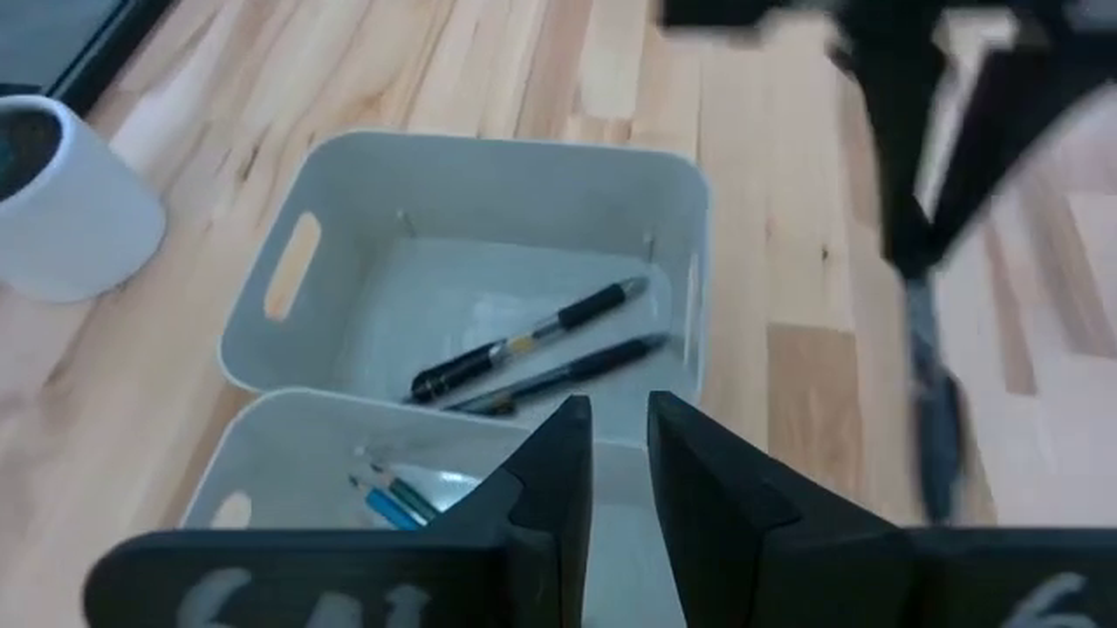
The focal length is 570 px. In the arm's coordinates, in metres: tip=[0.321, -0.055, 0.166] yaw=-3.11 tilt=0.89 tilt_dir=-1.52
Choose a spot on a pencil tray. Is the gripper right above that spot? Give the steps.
Pencil tray: pixel (444, 236)
Going straight down, the gripper lands at: (597, 558)
Gap right in the picture ≈ -0.087 m
Gap up in the picture ≈ 0.178 m
Picture right, in the arm's axes = (cos(yaw), sin(yaw)) = (cos(-3.11), sin(-3.11)) = (-1.000, -0.032)
Picture up, in the arm's axes = (-sin(yaw), cos(yaw)) = (0.032, -1.000)
Move = gap right * picture right + gap up * picture up = -0.087 * (-1.000, -0.032) + 0.178 * (0.032, -1.000) = (0.093, -0.175) m
Goal = tip + move = (0.321, -0.055) + (0.093, -0.175) = (0.414, -0.230) m
Length of the move = sqrt(0.093^2 + (-0.175)^2) = 0.198 m
Lined up (within 0.02 m)? 0.198 >= 0.02, so no
